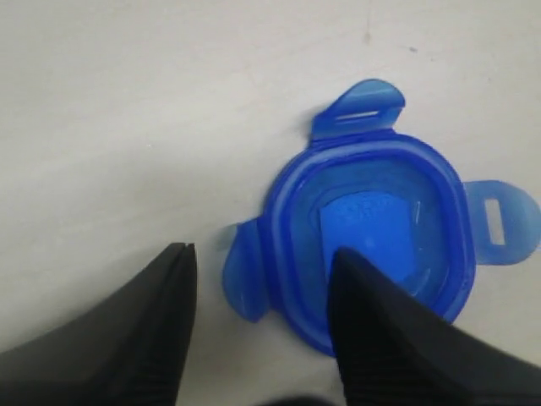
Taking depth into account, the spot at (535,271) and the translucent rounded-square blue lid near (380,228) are 0.073 metres apart.
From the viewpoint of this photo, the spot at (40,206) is 0.142 metres away.
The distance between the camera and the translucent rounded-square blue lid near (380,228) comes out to 0.161 metres.
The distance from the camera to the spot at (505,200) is 0.173 metres.
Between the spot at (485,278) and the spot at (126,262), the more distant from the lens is the spot at (485,278).
